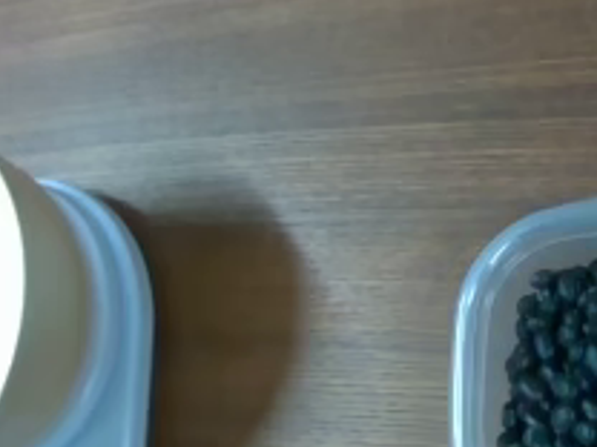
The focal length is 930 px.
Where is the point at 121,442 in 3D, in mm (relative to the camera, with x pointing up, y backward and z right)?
(-99, -425, -78)

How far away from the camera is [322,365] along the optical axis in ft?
1.338

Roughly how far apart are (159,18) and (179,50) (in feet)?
0.077

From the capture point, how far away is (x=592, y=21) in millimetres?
379

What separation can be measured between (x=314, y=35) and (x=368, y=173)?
0.076 meters

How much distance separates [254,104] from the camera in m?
0.454

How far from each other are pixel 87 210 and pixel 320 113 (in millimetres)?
121

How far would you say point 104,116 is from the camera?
499 millimetres

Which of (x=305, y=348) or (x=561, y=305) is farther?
(x=305, y=348)

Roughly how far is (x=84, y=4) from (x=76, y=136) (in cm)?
7.4

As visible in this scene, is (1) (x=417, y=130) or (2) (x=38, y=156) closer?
(1) (x=417, y=130)

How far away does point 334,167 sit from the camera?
0.425 metres

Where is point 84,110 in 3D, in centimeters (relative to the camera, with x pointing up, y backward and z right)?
(5.9, -50.6, -11.0)

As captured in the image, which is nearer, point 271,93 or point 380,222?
point 380,222

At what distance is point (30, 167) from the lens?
518 mm

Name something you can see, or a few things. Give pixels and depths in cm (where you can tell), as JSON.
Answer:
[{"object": "clear tub", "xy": [477, 388]}, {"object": "black beans", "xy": [589, 414], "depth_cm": 29.1}]

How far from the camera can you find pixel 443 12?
0.413m

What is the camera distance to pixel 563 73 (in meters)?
0.380
